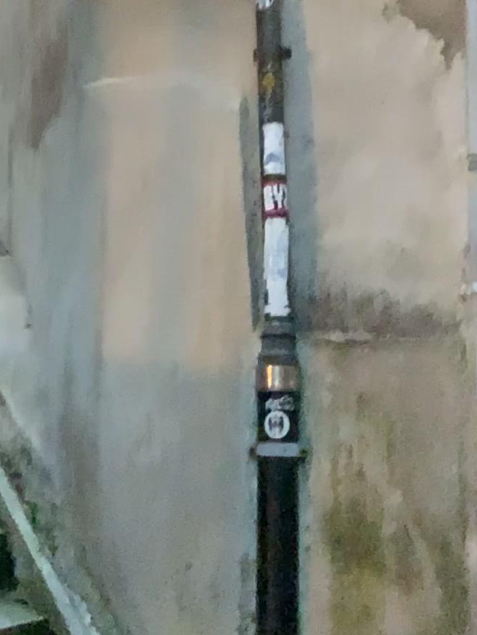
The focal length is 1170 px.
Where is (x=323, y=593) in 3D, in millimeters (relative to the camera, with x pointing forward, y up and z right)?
(3126, -711, 222)

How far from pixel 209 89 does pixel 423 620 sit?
1561mm

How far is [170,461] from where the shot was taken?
3.25m

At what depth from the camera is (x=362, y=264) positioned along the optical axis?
10.7 feet

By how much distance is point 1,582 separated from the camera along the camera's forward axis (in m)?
3.53

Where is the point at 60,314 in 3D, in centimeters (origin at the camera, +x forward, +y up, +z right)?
(355, 1, -54)

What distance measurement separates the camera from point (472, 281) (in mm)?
3204

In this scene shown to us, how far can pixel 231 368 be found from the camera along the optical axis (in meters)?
3.22

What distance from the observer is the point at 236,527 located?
10.3ft

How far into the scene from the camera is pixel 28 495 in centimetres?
377

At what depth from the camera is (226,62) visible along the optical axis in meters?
3.36

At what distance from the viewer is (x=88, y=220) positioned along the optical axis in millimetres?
3439

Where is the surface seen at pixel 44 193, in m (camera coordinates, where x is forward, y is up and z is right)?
(3.65, 0.39, -0.61)
